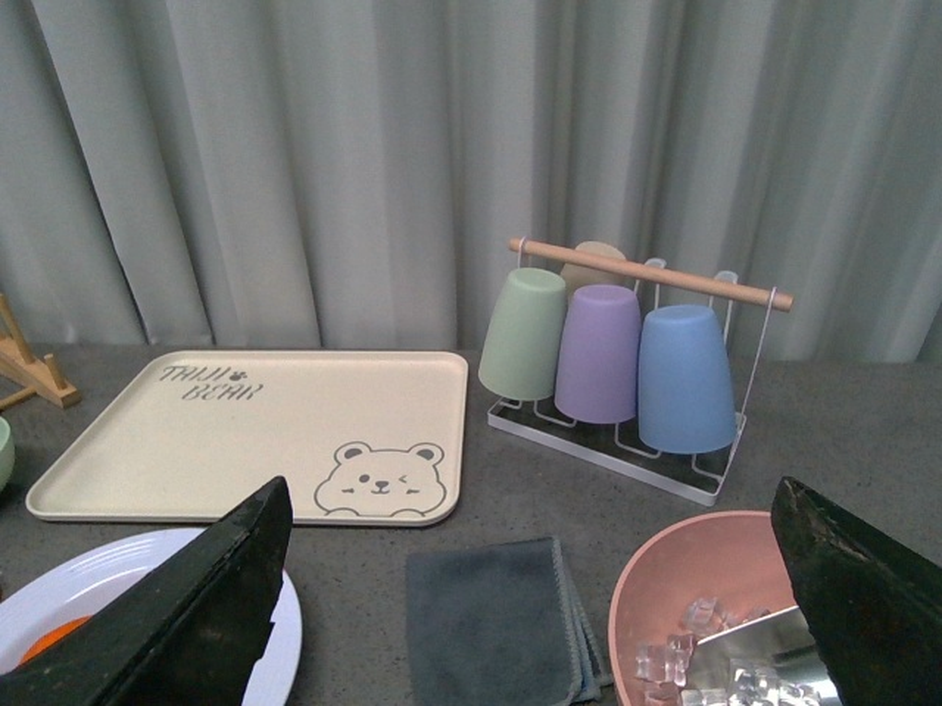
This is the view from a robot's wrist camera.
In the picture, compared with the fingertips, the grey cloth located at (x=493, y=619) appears lower.
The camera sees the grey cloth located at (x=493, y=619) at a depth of 40.4 cm.
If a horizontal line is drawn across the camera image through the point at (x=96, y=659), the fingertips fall above it.
